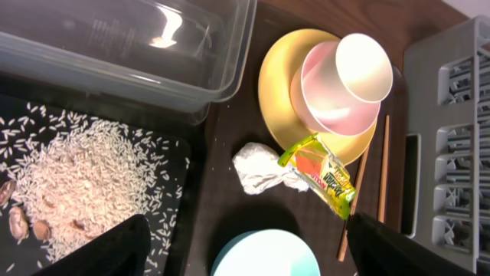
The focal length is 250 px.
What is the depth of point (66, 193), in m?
0.225
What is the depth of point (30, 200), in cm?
21.6
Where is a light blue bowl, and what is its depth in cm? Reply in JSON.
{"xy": [268, 252], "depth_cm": 27.5}
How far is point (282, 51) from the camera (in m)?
0.321
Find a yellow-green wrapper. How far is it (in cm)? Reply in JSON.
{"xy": [308, 158], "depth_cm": 27.9}
